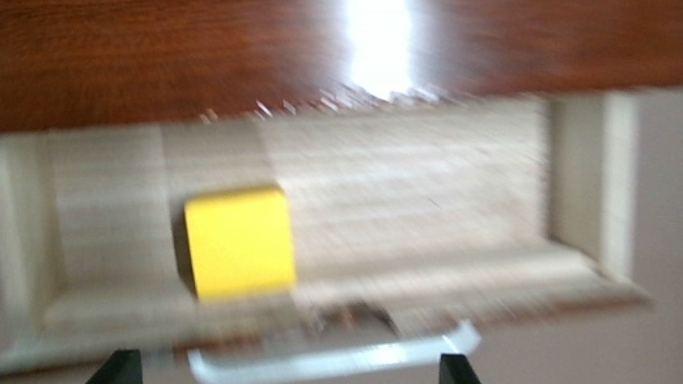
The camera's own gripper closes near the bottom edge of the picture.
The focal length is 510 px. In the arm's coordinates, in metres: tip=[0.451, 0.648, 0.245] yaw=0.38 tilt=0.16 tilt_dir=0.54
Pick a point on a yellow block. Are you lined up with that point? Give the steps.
Yellow block: pixel (237, 231)
Spot straight below the gripper: (273, 272)
Offset right in the image ≈ -0.019 m
Offset up in the image ≈ 0.024 m
Image right, in the arm's axes = (cos(yaw), sin(yaw)) = (cos(0.38), sin(0.38)) = (0.929, 0.371)
Image up, in the arm's axes = (-sin(yaw), cos(yaw)) = (-0.371, 0.929)
Move = offset right × image right + offset up × image up = -0.019 × (0.929, 0.371) + 0.024 × (-0.371, 0.929) = (-0.027, 0.015) m
New position = tip + move = (0.451, 0.648) + (-0.027, 0.015) = (0.424, 0.663) m
Length of the move = √((-0.027)² + 0.015²) = 0.031 m
Lined up (within 0.02 m)? 0.031 ≥ 0.02, so no
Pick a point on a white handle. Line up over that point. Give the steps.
White handle: pixel (213, 372)
Spot straight below the gripper: (273, 272)
Offset right in the image ≈ -0.035 m
Offset up in the image ≈ -0.058 m
Image right, in the arm's axes = (cos(yaw), sin(yaw)) = (cos(0.38), sin(0.38)) = (0.929, 0.371)
Image up, in the arm's axes = (-sin(yaw), cos(yaw)) = (-0.371, 0.929)
Move = offset right × image right + offset up × image up = -0.035 × (0.929, 0.371) + (-0.058) × (-0.371, 0.929) = (-0.011, -0.067) m
New position = tip + move = (0.451, 0.648) + (-0.011, -0.067) = (0.440, 0.581) m
Length of the move = √((-0.011)² + (-0.067)²) = 0.068 m
Lined up before moving (within 0.02 m)? 0.068 ≥ 0.02, so no
